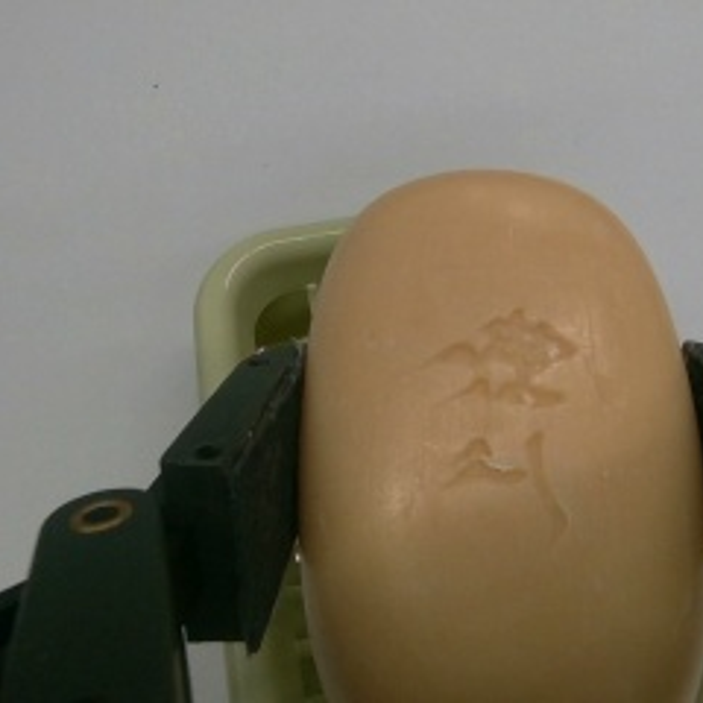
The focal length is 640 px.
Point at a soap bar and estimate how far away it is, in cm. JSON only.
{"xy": [505, 534], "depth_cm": 7.3}
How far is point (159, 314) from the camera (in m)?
0.166
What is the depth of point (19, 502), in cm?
14.4
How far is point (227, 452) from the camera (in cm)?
6.8
